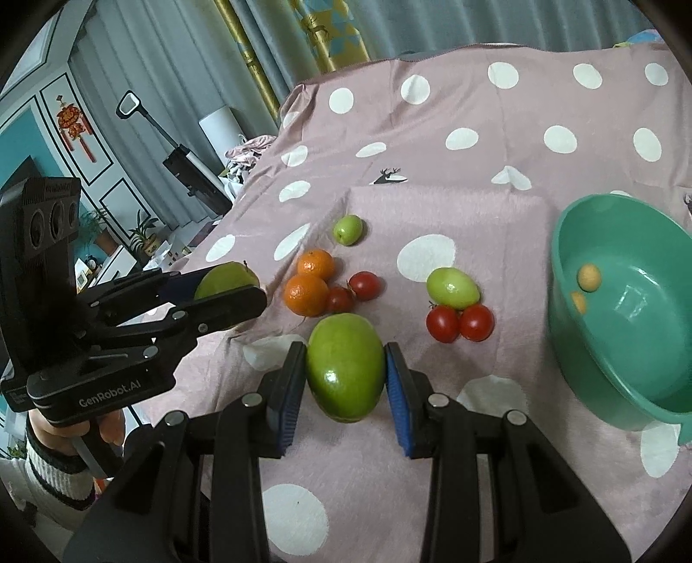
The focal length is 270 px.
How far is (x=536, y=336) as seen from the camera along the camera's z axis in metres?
0.151

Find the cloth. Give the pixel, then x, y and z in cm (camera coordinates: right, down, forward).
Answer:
(454, 208), at (13.0, -8.9, 29.4)

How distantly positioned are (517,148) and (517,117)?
8.7 centimetres

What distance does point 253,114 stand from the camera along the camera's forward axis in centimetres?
106.2

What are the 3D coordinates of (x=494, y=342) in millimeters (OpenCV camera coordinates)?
(115, 47, 182)

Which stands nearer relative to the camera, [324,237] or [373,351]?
[373,351]

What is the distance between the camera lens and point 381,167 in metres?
0.461

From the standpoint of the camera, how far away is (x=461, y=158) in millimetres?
394

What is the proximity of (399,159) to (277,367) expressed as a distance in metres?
0.425

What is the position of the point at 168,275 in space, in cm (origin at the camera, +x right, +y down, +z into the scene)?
(-11.8, -0.5, 14.6)

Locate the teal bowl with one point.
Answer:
(640, 330)

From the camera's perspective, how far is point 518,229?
23.0 cm

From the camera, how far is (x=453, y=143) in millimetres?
427

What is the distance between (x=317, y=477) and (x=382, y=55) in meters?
1.123

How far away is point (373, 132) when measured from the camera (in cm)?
54.9

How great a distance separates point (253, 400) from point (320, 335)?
0.138 ft

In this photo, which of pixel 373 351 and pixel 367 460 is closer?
pixel 373 351

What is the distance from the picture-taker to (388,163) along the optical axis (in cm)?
46.3

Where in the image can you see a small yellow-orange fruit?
(590, 277)

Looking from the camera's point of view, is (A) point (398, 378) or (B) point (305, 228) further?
(B) point (305, 228)
